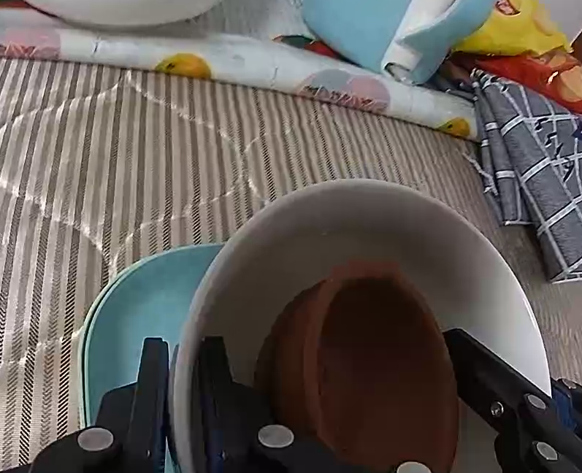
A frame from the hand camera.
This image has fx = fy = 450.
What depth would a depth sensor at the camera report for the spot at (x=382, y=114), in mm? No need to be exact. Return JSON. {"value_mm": 357}
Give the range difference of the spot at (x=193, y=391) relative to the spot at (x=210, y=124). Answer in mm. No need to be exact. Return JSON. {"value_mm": -189}
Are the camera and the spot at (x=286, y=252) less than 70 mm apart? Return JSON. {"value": false}
